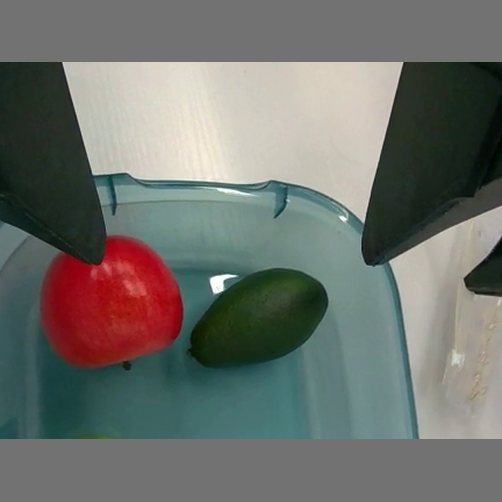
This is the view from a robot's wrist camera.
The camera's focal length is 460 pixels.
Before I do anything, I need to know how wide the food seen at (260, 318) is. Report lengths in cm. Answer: 5.7
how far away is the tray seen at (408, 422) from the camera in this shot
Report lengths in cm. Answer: 28.2
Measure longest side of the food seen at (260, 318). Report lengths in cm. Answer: 9.5
